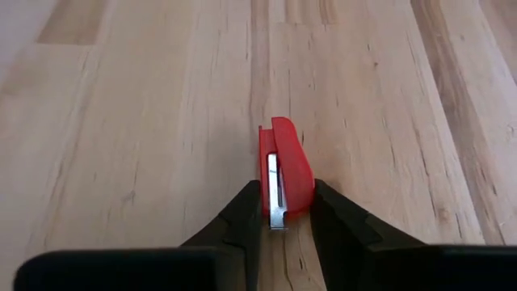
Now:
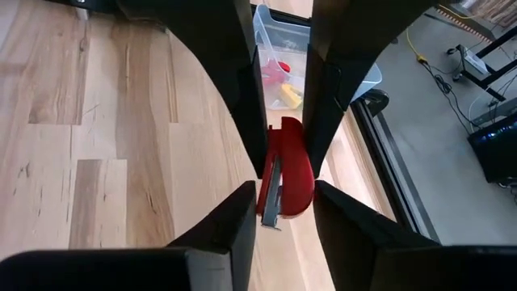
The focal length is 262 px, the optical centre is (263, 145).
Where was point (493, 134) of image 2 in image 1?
out of view
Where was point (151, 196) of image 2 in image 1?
out of view
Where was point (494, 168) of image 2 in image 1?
out of view
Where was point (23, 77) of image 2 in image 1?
out of view
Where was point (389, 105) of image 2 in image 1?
out of view
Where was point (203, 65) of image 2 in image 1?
moved
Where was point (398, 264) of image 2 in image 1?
on the gripper
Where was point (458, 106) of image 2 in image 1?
out of view
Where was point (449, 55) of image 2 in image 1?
out of view
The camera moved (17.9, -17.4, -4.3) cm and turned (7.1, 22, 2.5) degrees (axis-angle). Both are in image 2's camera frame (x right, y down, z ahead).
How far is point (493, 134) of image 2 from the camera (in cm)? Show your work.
Same point in image 1: out of view, so can't triangulate
Depth ≈ 210.3 cm
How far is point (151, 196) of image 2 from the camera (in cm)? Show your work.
Same point in image 1: out of view, so can't triangulate
Depth ≈ 27.1 cm
